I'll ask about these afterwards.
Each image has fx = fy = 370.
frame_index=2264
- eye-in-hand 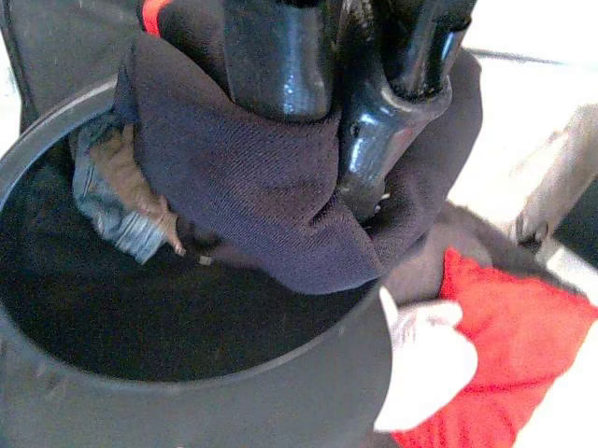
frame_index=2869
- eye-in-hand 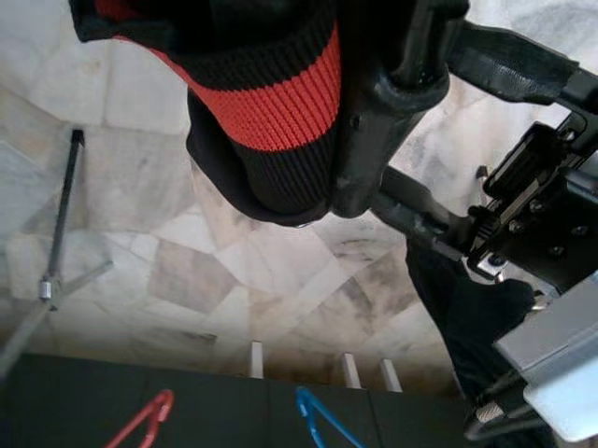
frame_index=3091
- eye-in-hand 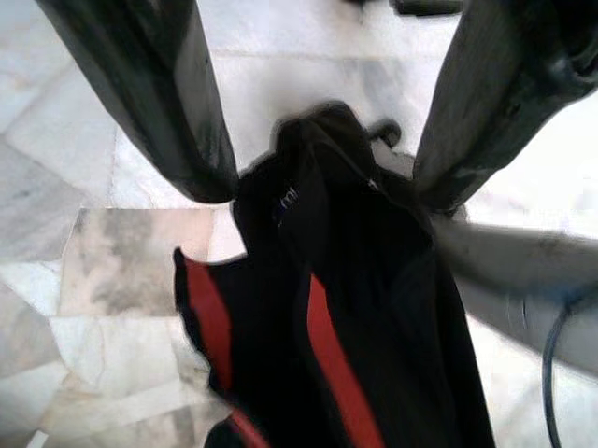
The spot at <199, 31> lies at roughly 65mm from the camera.
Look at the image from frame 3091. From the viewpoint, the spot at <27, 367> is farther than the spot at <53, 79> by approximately 296mm.
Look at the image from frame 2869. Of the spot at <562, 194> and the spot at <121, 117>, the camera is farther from the spot at <121, 117>.
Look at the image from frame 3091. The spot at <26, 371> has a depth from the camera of 978mm.
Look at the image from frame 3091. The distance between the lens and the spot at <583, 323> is 222mm.
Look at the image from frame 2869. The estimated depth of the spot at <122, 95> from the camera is 829mm.
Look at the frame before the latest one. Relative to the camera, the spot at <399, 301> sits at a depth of 1350mm.
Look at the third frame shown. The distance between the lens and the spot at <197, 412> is 1091mm.
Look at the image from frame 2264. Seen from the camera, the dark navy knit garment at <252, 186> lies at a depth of 69mm.
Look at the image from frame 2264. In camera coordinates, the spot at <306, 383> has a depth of 414mm.
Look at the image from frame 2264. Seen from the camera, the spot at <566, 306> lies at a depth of 769mm.
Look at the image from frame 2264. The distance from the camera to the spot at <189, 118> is 70mm.
